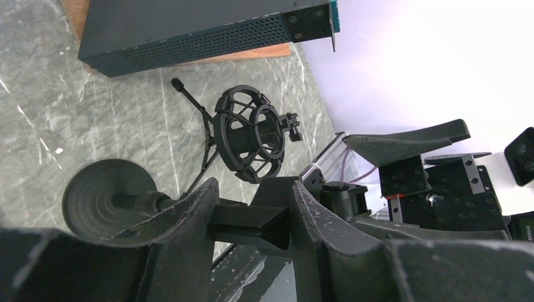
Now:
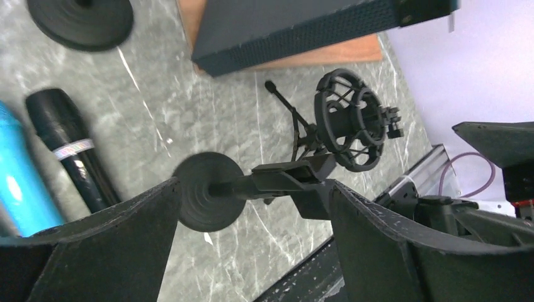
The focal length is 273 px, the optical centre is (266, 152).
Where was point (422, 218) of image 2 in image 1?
[326, 203]
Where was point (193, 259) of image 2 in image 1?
hidden
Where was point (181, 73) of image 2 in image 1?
[67, 71]
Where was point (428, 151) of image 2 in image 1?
[332, 139]
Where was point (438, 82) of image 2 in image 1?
[339, 76]
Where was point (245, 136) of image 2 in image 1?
[152, 138]
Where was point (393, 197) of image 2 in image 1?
[303, 184]
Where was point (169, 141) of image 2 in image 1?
[58, 151]
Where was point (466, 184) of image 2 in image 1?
[362, 166]
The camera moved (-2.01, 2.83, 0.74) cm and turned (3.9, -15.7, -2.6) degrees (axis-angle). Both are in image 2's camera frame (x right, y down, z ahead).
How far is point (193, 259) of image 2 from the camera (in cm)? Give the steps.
Same point in image 1: hidden, so can't triangulate
Depth by eye ≈ 35.4 cm
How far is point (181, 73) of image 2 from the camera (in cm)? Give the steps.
Same point in image 1: (67, 71)
Lens distortion: small
With the camera's turn undone = (67, 71) rotated by (-3.9, 15.7, 2.6) degrees = (169, 94)
Shift in y = 94 - 73 = 21 px
Pixels from centre = 94 - 152 = -58 px
Depth = (focal length · move down - pixels from centre · move ahead) / shift = (273 · 2.83 - (-58) · 0.74) / 21 = (772.59 - (-42.92)) / 21 = 815.51 / 21 = 38.8 cm
